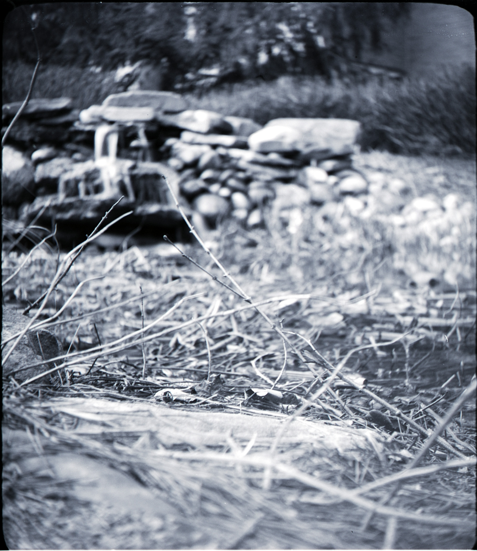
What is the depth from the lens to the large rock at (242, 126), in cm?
237.5
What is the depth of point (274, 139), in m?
2.38
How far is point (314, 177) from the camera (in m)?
2.38
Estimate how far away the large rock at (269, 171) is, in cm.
232.6
